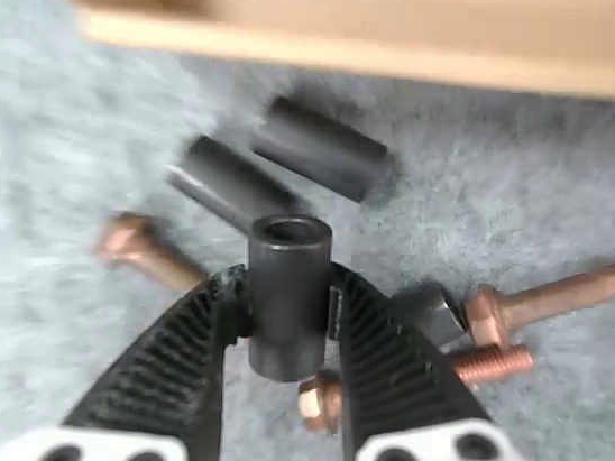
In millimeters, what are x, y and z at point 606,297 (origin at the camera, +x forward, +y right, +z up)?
(151, 89, -20)

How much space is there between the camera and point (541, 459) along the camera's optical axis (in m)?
0.179

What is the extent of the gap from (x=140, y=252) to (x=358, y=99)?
8.5cm

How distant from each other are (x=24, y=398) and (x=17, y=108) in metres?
0.114

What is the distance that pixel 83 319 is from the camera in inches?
7.36

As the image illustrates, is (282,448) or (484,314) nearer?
(484,314)

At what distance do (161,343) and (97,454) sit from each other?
0.090 ft

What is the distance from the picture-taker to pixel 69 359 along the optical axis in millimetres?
194

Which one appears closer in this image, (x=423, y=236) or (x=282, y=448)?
(x=423, y=236)

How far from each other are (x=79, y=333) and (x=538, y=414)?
0.163 metres

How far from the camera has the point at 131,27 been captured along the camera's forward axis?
11.4cm

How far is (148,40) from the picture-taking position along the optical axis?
115 mm

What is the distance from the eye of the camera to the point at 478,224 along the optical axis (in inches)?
6.10

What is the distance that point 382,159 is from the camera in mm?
140

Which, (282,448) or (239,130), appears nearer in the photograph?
(239,130)

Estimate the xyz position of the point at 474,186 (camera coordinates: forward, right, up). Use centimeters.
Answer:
(15.1, 5.0, 1.3)

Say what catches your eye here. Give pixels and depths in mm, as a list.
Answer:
- box wall [414, 17]: 137 mm
- upright black sleeve [290, 285]: 111 mm

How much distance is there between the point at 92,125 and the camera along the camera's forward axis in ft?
0.531
